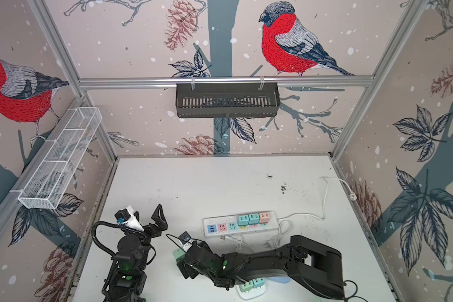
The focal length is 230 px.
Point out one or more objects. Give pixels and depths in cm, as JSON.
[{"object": "black wire basket", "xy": [194, 100], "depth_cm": 95.6}]
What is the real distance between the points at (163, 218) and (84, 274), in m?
0.40
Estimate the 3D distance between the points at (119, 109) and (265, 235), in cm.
85.3
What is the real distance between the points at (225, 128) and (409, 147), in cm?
71.9
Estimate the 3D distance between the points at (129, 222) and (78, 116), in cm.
52.6
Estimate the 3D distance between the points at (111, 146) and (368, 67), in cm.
121.7
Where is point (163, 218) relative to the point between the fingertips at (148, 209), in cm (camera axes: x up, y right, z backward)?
-2.6, 6.3, 4.4
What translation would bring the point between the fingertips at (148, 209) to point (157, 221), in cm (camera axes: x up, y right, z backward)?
-2.8, 5.1, 8.1
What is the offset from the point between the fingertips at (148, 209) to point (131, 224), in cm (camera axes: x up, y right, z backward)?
-3.2, -2.5, 10.0
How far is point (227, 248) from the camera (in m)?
0.93
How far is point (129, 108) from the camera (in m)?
1.07
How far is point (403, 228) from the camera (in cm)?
81.7
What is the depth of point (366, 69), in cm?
92.2
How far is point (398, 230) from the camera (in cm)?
84.1
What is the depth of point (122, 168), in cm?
120.9
